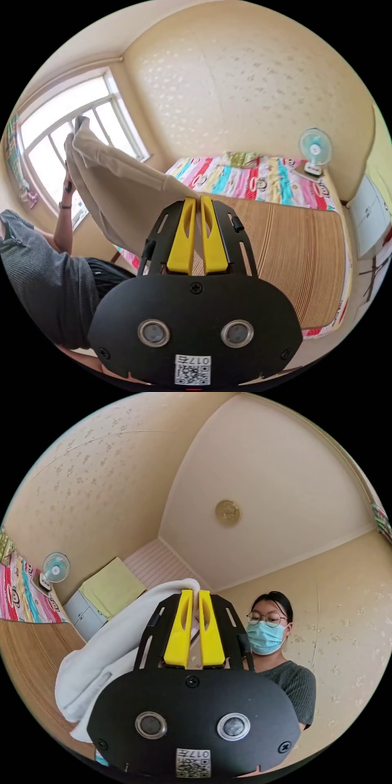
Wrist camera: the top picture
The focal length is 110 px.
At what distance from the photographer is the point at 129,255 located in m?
0.875

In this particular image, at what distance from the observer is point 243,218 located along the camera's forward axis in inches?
34.54
